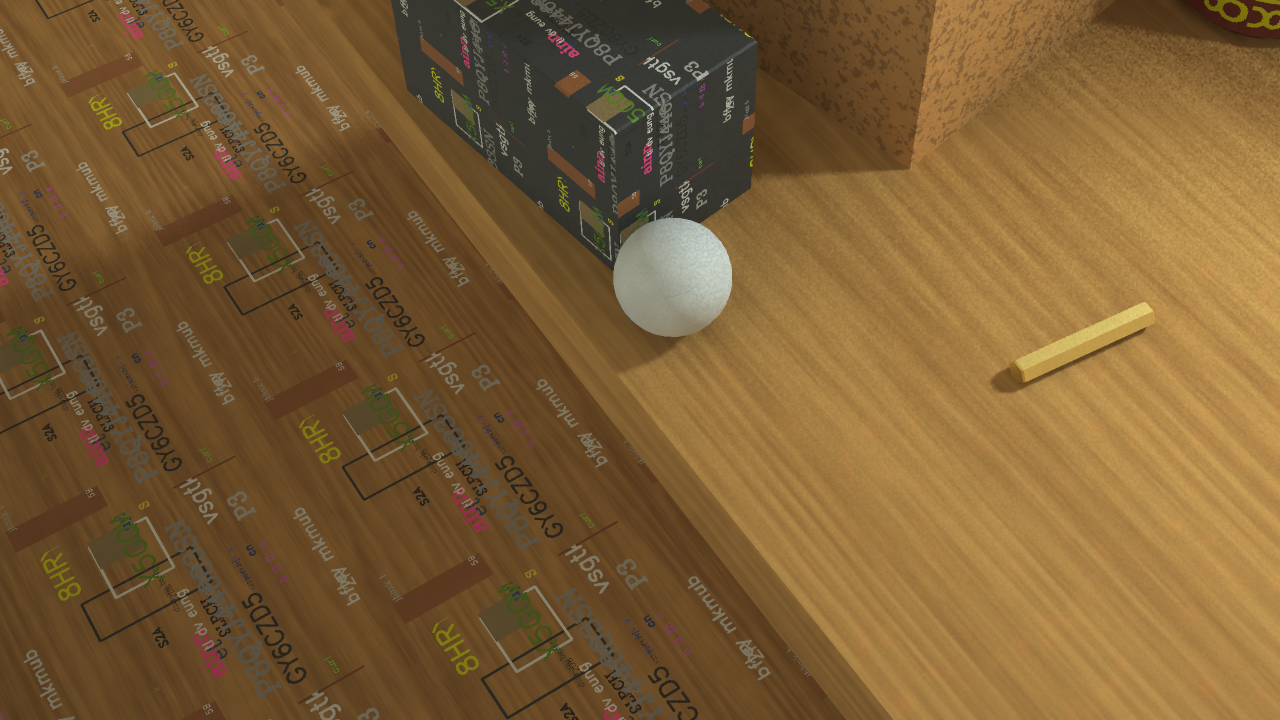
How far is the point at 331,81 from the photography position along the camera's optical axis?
5.732ft

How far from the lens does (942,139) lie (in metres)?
0.635

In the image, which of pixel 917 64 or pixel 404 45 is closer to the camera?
pixel 917 64

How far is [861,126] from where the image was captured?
635 mm

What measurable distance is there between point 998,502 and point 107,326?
3.891 feet

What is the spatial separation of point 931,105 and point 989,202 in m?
0.041

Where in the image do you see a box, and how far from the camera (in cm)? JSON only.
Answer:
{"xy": [592, 103], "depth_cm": 55.1}

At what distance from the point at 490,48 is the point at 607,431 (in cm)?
92.4

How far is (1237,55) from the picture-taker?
0.661 meters

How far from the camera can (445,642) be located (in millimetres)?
1371

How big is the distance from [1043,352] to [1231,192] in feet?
0.362

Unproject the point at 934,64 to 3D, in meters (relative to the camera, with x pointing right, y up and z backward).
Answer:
(0.101, 0.102, -0.592)

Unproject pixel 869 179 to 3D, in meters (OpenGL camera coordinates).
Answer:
(0.084, 0.066, -0.627)

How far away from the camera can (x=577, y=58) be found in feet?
1.846

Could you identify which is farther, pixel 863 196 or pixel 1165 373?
pixel 863 196

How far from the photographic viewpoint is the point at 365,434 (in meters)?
1.491

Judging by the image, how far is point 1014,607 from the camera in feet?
1.715
